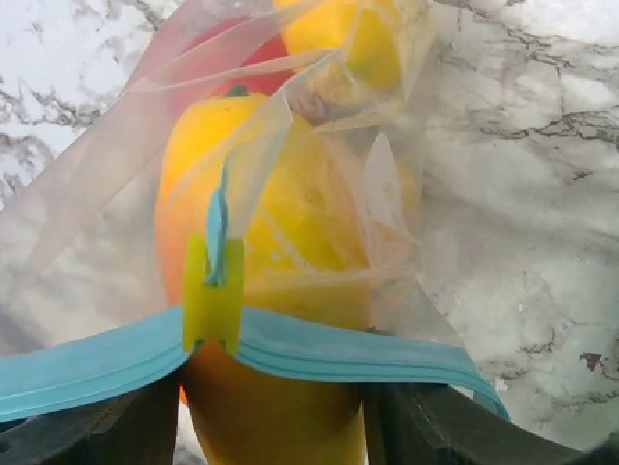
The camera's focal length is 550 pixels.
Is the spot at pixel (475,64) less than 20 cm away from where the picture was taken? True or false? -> false
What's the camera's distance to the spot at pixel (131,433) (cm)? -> 8.4 cm
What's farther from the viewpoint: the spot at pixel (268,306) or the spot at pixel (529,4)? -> the spot at pixel (529,4)
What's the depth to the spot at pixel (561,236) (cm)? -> 24.9 cm
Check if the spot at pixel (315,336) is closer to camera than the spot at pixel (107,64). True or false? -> true
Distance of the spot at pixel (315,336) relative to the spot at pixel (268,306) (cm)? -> 1.4 cm
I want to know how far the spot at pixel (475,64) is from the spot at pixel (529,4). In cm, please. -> 3.2 cm
